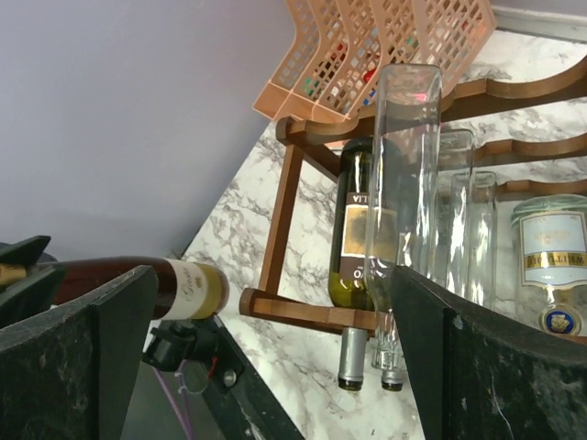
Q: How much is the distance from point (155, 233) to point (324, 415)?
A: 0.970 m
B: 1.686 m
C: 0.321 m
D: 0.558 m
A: D
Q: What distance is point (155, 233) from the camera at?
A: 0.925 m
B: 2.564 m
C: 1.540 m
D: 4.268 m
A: A
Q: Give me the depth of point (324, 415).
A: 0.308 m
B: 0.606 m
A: B
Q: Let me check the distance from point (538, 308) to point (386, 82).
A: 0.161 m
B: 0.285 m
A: B
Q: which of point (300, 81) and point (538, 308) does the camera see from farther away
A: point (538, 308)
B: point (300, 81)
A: B
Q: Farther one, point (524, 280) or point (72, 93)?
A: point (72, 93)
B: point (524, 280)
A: A
